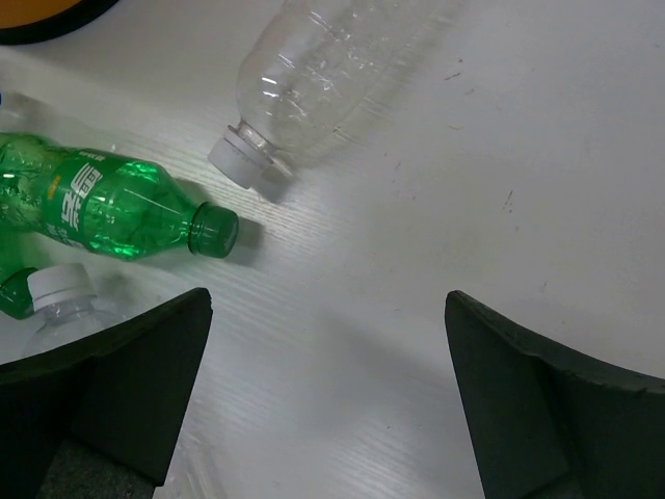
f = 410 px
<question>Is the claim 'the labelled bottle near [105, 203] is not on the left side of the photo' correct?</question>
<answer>No</answer>
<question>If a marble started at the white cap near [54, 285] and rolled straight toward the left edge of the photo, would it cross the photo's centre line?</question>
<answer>No</answer>
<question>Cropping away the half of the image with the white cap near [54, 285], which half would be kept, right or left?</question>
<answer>Right</answer>
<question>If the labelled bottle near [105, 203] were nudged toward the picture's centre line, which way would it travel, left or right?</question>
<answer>Right</answer>
